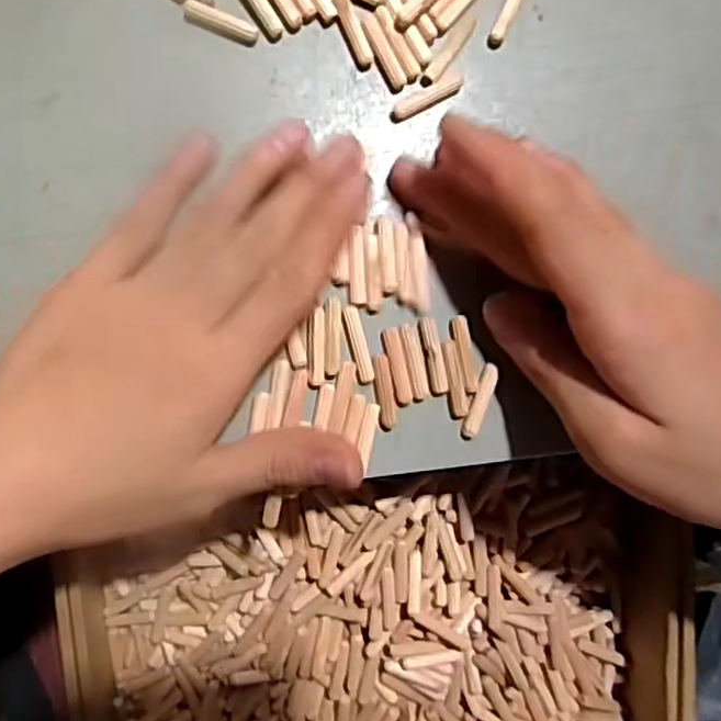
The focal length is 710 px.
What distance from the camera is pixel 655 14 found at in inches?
11.64

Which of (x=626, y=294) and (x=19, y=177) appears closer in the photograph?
(x=626, y=294)

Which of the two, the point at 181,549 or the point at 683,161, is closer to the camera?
the point at 683,161

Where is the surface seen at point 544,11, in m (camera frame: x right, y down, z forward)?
(0.069, -0.133, 0.293)

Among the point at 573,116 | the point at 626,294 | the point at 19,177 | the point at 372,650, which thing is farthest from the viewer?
the point at 372,650

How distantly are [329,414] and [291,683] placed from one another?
0.509 feet

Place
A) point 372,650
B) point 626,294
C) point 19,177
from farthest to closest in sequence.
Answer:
point 372,650 > point 19,177 > point 626,294

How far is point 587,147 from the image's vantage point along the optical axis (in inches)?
11.53

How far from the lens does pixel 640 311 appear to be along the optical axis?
0.747 ft

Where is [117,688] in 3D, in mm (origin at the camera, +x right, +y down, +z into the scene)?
(-127, 173, 352)

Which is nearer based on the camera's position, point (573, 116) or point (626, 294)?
point (626, 294)

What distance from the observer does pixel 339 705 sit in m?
0.34

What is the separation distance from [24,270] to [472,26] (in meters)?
0.19

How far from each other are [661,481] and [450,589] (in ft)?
0.43

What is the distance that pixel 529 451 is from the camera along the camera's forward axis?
281mm

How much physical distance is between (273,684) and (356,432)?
0.15 metres

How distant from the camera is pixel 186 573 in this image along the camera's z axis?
0.34 m

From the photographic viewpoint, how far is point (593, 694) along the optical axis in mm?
368

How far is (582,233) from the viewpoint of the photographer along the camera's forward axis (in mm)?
230

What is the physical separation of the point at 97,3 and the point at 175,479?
0.18 metres

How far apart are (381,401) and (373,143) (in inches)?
3.87

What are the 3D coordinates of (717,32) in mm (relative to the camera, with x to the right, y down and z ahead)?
(135, -125, 299)

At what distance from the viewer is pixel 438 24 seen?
11.12 inches
